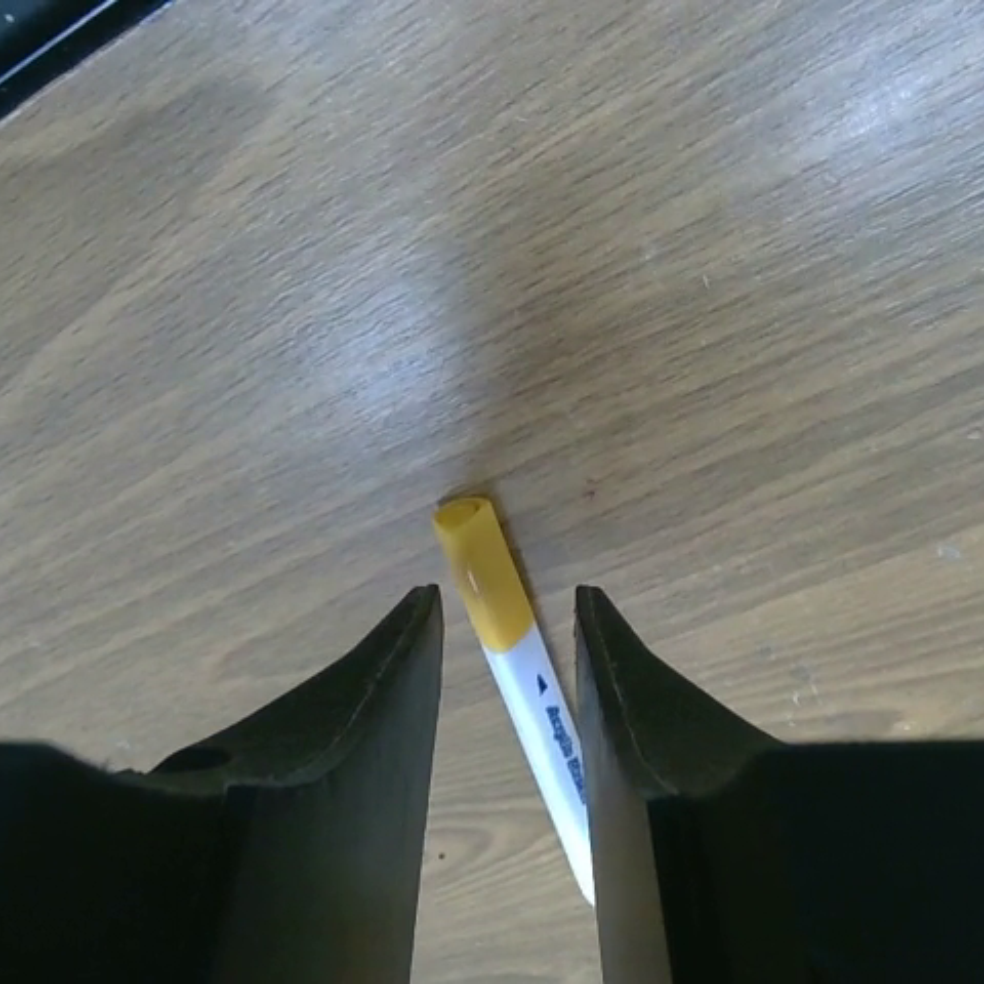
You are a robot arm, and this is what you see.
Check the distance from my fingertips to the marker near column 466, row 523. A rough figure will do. approximately 0.02 m
